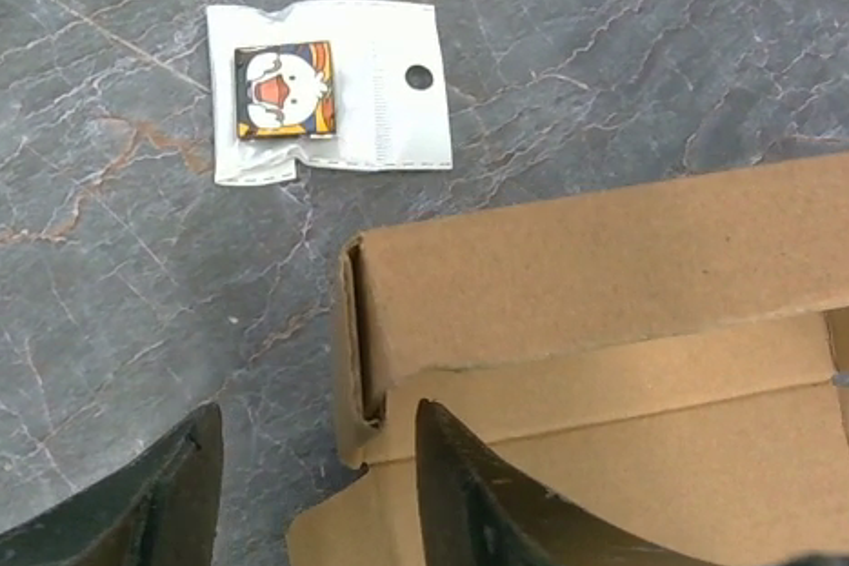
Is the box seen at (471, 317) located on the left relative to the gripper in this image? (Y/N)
N.
